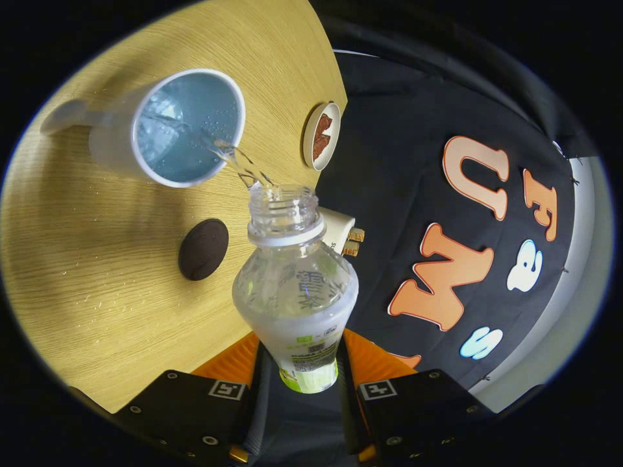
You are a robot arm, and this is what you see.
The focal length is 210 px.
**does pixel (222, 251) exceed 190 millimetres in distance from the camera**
yes

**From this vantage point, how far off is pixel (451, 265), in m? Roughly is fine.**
around 0.56 metres

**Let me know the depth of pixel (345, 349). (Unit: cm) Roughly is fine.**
around 11 centimetres

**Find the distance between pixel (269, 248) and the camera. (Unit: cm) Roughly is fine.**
around 8 centimetres

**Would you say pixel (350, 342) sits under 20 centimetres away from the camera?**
yes

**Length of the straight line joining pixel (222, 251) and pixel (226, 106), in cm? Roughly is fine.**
around 28 centimetres

